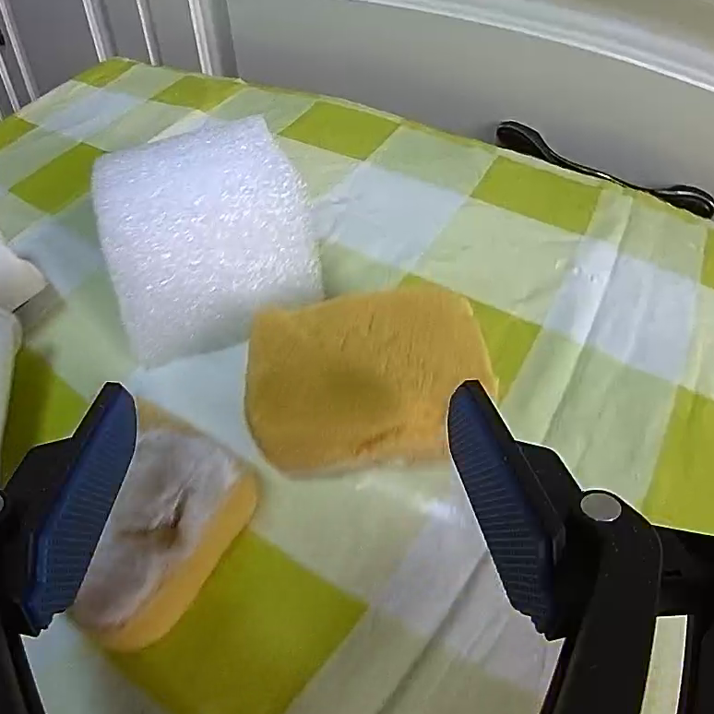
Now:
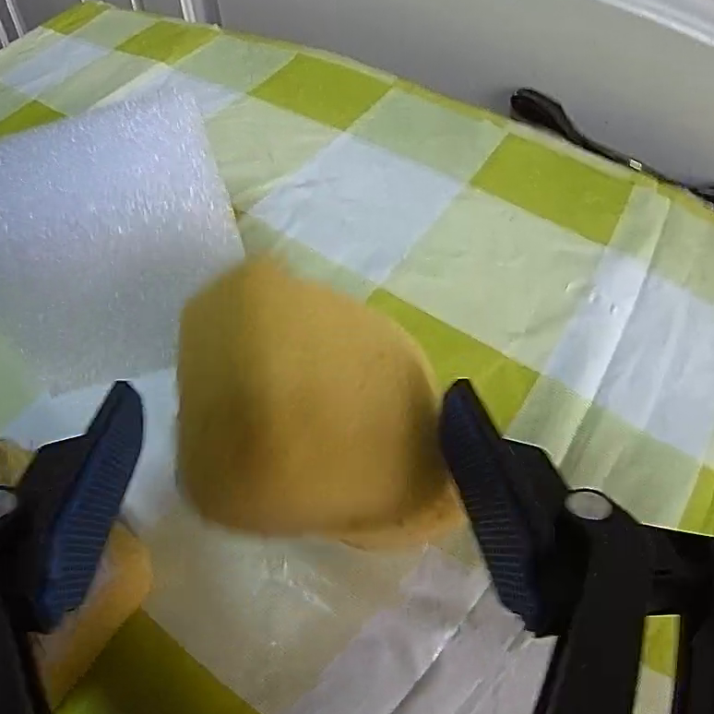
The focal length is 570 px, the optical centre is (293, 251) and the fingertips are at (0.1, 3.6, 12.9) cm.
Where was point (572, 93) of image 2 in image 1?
[544, 123]
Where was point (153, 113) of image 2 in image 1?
[239, 134]
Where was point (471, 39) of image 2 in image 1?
[462, 83]
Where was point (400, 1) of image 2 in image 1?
[401, 54]
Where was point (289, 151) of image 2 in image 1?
[321, 177]
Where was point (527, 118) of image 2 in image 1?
[510, 144]
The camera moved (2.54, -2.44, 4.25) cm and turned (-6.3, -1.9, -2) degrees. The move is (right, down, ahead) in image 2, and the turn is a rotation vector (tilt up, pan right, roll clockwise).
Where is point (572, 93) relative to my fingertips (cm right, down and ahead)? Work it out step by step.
Match in image 1: (544, 123)
Lens distortion: too large to triangulate
Estimated depth: about 21.9 cm
Right of the camera: about 12.1 cm
Down from the camera: about -6.8 cm
Offset = (right, down, depth) - fingertips = (12.1, -6.8, 21.9) - (0.1, 3.6, 12.9) = (12.0, -10.4, 9.0) cm
Between the fingers? no
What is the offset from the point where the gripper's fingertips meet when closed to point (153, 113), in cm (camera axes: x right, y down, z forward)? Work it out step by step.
Match in image 1: (239, 134)
Lens distortion: small
Corrected for the turn = (239, 134) rotated by (6.3, 1.9, 2) degrees = (262, 66)
Disparity in x = 262 - 153 = 109 px
Pixels from centre = 262 - 293 = -31 px
Depth = (focal length * move right - pixels from centre * move ahead) / disparity = (570 * 2.54 - (-31) * 4.25) / 109 = (1447.8 - (-131.75)) / 109 = 1579.55 / 109 = 14.5 cm
Right of the camera: about -3.7 cm
Down from the camera: about -3.7 cm
Offset = (right, down, depth) - fingertips = (-3.7, -3.7, 14.5) - (0.1, 3.6, 12.9) = (-3.8, -7.3, 1.6) cm
Between the fingers? no
